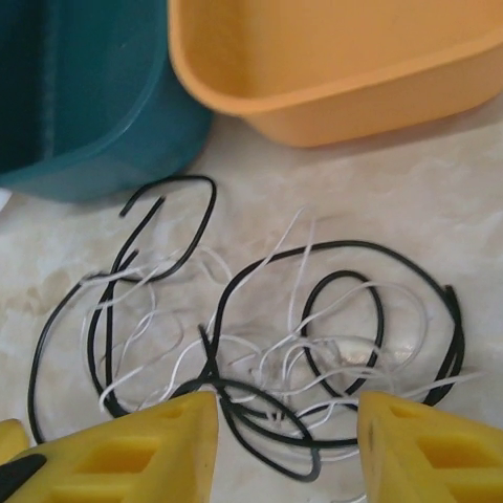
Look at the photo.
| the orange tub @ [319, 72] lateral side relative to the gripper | Right. |
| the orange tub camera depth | 22 cm. |
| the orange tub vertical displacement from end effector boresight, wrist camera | Up 6 cm. |
